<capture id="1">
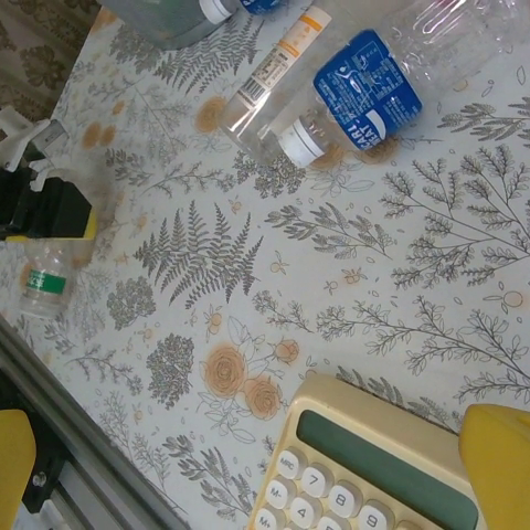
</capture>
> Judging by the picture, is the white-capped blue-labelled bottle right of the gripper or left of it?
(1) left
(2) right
2
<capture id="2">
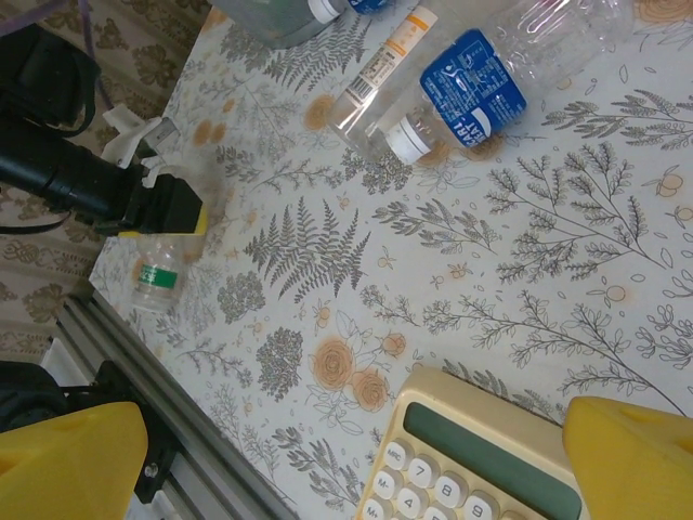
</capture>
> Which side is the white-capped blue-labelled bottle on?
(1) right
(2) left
1
